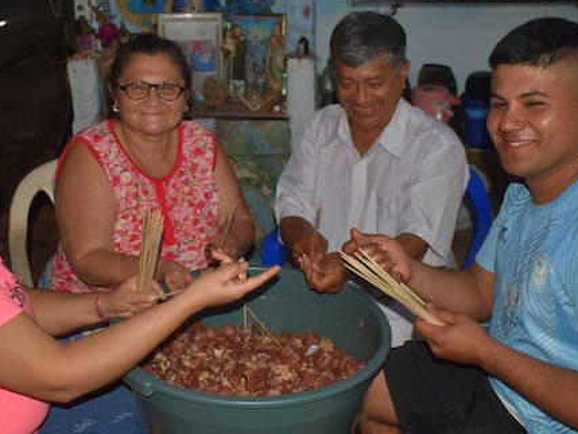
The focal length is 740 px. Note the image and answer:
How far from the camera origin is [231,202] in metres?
2.82

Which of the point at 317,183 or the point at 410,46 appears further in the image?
the point at 410,46

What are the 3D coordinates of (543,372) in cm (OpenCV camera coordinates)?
(60, 36, 178)

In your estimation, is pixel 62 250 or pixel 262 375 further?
pixel 62 250

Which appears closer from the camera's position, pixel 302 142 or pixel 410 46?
pixel 302 142

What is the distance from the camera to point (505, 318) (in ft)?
6.80

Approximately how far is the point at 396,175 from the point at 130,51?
3.47 ft

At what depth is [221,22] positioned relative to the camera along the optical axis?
4610mm

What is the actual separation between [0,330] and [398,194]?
159 centimetres

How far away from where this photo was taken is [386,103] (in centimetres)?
267

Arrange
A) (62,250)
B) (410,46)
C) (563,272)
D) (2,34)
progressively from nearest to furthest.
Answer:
(563,272)
(62,250)
(410,46)
(2,34)

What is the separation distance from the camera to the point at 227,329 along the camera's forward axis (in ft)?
7.74

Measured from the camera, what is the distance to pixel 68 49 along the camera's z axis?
590cm

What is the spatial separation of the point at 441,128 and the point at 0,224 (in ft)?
11.7

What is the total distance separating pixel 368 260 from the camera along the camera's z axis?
2051 mm

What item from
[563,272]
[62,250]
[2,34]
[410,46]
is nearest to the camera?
[563,272]

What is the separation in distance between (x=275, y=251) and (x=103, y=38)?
2.31 meters

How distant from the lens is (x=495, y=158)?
4858mm

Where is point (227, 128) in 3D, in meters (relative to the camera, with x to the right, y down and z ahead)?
(-0.38, -0.54, 4.54)

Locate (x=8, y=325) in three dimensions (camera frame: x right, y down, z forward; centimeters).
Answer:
(-61, 23, 160)

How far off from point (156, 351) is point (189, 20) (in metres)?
2.88

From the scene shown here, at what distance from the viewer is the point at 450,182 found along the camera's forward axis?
8.78ft

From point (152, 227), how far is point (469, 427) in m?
1.02
